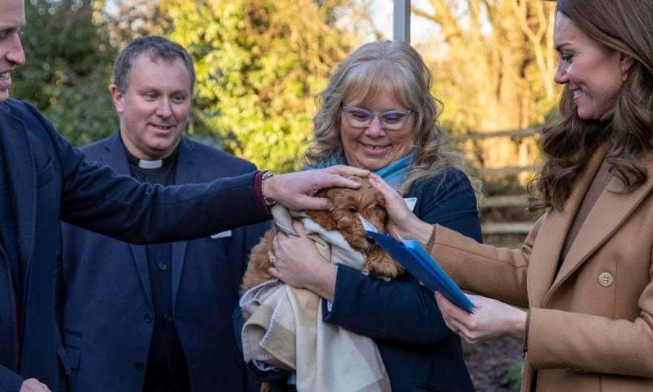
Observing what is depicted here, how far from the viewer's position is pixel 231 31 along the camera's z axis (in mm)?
12798

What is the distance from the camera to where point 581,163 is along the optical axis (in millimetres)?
2935

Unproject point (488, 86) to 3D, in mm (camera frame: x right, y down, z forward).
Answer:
(2581, -1751, 16250)

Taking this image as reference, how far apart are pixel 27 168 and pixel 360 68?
1.13 metres

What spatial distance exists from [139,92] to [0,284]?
1.59 m

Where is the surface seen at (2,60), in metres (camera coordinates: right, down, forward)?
(-0.87, -0.37, 2.73)

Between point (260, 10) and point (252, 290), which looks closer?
point (252, 290)

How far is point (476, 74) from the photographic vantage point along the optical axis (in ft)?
53.3

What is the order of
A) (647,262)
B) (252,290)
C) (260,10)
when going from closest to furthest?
(647,262) → (252,290) → (260,10)

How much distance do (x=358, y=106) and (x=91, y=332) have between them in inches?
54.0

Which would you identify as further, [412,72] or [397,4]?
[397,4]

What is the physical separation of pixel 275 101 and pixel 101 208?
9.62 metres

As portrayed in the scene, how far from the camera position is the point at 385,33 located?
14.8 metres

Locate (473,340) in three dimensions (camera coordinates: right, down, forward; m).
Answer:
(0.38, 0.38, 2.65)

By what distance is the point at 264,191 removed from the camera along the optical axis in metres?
3.34

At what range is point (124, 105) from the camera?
13.6 ft

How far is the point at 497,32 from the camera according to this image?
52.2 feet

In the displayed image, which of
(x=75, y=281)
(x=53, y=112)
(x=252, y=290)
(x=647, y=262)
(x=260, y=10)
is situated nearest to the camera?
(x=647, y=262)

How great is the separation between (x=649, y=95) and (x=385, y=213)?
0.86 meters

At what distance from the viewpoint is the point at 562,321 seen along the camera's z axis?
2.60 m

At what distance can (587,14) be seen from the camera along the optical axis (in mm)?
2689

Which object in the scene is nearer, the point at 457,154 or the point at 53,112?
the point at 457,154

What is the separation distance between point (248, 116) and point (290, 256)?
9083 mm
